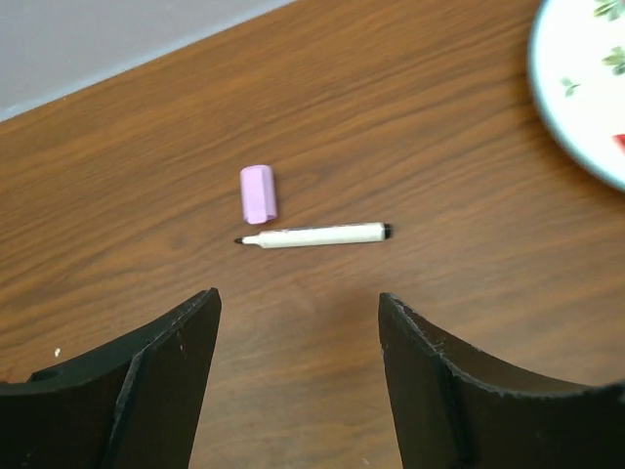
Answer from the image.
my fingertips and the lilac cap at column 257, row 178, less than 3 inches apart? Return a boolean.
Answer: false
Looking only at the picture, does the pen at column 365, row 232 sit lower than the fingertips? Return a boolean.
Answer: False.
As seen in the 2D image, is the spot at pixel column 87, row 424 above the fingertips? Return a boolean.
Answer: False.
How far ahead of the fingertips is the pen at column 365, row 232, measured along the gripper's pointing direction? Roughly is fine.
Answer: Around 10 centimetres to go.
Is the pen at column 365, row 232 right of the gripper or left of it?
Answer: Right, no doubt.
